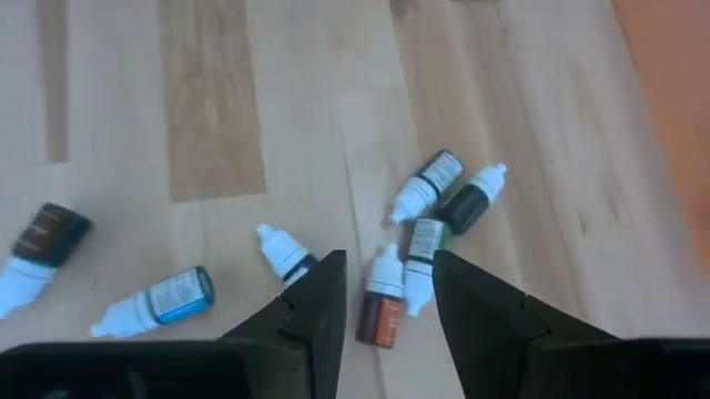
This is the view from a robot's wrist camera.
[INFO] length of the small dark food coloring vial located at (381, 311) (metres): 0.048
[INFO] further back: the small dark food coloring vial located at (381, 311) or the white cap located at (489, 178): white cap
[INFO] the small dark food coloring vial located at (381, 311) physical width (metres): 0.017
